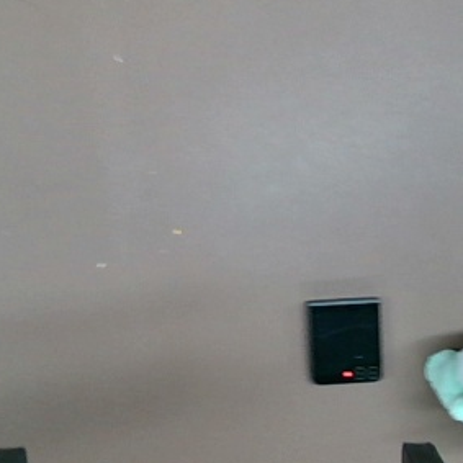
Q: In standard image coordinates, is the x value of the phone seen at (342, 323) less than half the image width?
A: No.
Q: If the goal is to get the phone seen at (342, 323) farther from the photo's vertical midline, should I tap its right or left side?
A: Left.
